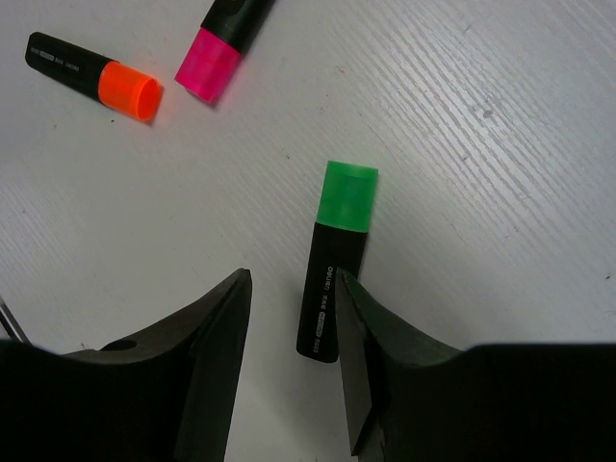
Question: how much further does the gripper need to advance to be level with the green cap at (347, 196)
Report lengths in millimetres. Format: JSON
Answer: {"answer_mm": 52}

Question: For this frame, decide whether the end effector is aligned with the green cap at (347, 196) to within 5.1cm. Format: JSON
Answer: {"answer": true}

